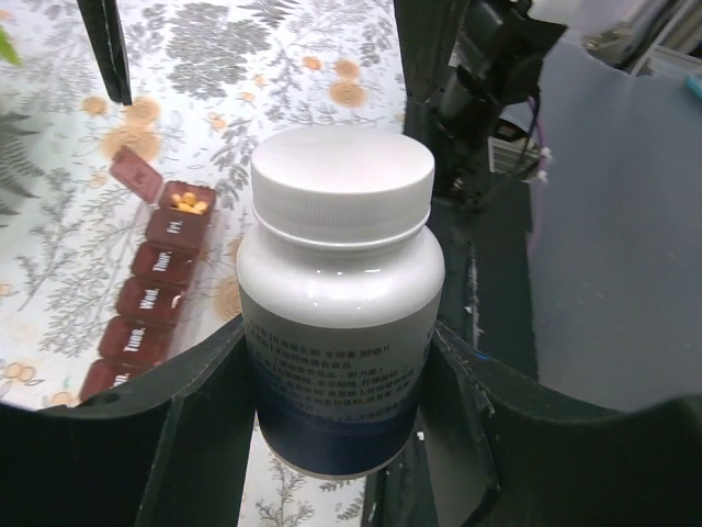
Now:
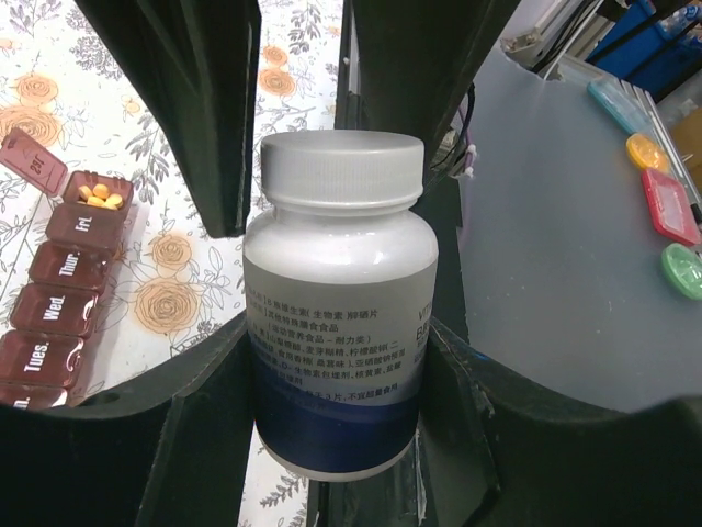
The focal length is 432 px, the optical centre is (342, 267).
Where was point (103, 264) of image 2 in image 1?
[189, 262]
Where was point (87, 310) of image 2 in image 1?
[175, 301]
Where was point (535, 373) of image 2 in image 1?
[610, 386]
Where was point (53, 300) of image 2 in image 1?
[148, 292]
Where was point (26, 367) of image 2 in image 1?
[126, 348]
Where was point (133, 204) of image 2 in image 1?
[215, 210]
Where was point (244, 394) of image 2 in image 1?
on the gripper
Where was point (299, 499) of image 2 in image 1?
[357, 487]
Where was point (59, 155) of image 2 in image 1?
[157, 168]
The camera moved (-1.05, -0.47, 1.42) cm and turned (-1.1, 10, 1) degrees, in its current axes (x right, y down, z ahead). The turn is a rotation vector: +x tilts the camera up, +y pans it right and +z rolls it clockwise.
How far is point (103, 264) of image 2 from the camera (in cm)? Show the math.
Match in image 1: (189, 262)
Lens distortion: small
Corrected for the turn = (189, 262) rotated by (1.1, -10, -1) degrees = (97, 257)
Disparity in y = 257 - 264 = -7 px, too small to triangulate
Estimated depth ≈ 26.3 cm
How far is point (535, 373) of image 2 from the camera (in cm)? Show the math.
Match in image 1: (610, 386)
Lens distortion: small
Corrected for the turn = (610, 386) rotated by (1.1, -10, -1) degrees = (516, 364)
Disparity in x = 516 - 535 = -19 px
Pixels from centre = 516 - 342 = 174 px
Depth = (focal length · move right - pixels from centre · move ahead) / disparity = (432 · (-1.05) - 174 · 1.42) / (-19) = (-453.6 - 247.08) / (-19) = -700.68 / (-19) = 36.9 cm
